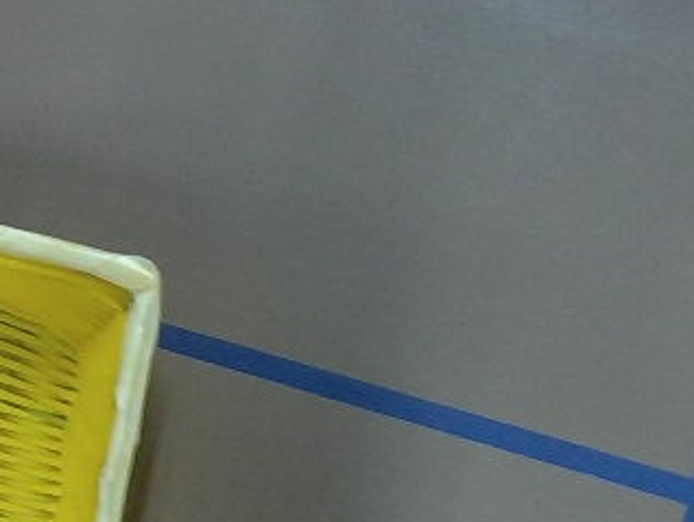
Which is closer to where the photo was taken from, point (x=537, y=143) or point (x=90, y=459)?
point (x=90, y=459)

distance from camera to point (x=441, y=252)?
approximately 39.6 cm

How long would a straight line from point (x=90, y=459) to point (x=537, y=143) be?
approximately 20.6 cm

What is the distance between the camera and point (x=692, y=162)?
approximately 39.5 cm

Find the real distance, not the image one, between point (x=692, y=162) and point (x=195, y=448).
approximately 22.5 cm

